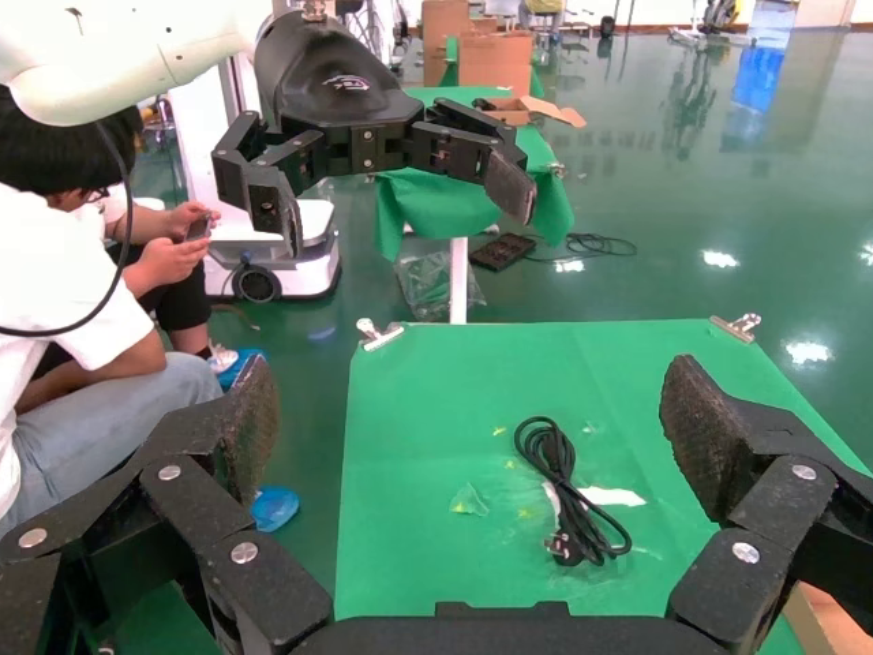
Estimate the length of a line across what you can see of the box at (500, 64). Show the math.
Actual size: about 31.8 cm
Opposite edges: (460, 64), (531, 64)
Size in pixels = 531 - 460 = 71 px
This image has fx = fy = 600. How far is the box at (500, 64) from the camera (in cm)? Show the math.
Depth = focal length * actual size / size in pixels = 600 * 31.8 / 71 = 268.7 cm
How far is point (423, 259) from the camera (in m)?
2.38
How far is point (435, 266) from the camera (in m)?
2.34
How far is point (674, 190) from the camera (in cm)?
297.2
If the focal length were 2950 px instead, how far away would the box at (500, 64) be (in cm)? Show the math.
Depth = focal length * actual size / size in pixels = 2950 * 31.8 / 71 = 1321.3 cm
